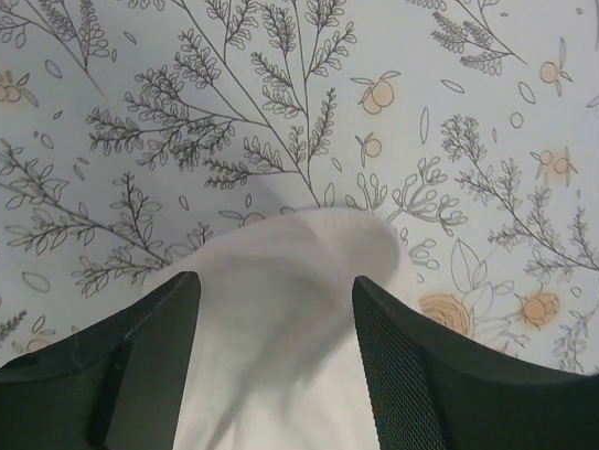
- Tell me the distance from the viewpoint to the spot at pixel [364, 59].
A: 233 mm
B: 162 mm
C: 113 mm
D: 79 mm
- B
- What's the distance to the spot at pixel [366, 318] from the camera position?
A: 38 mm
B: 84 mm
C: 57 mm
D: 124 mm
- D
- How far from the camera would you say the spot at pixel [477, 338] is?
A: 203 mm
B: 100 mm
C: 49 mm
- A
